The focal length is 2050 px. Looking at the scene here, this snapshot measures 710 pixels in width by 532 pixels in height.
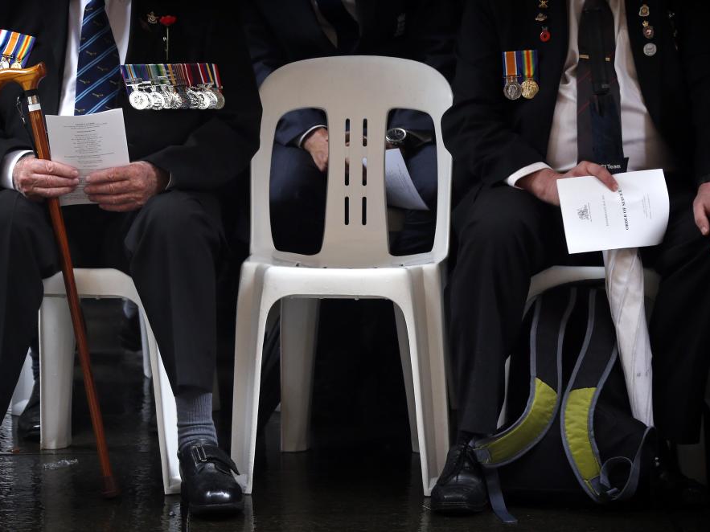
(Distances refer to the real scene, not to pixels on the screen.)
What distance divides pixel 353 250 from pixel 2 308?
1315 mm

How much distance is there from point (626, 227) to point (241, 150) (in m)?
1.10

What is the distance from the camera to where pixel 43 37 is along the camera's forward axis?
16.5 feet

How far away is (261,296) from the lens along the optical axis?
4.62 meters

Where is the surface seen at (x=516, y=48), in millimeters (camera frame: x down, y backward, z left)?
(-540, -5078, -401)

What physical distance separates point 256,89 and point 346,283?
0.89 meters

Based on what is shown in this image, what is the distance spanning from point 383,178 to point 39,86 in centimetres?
95

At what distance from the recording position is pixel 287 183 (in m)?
5.64

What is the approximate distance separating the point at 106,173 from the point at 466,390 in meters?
0.96

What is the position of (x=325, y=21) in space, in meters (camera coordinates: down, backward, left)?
(-0.73, -6.06, 0.09)

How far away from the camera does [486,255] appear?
4453 millimetres

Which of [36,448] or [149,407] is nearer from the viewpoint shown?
[36,448]

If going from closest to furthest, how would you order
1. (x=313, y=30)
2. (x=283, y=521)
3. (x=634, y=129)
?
1. (x=283, y=521)
2. (x=634, y=129)
3. (x=313, y=30)

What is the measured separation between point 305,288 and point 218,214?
0.47 meters

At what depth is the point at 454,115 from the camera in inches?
202

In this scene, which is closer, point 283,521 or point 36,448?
point 283,521

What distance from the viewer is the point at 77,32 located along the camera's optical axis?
5109 mm

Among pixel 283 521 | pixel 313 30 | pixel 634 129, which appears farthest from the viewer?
pixel 313 30

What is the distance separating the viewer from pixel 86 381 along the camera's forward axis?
4644 mm

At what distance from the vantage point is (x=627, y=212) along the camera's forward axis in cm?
447

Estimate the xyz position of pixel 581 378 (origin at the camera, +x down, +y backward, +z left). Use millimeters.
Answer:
(245, -4442, -492)

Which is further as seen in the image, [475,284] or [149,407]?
[149,407]

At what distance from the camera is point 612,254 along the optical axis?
175 inches
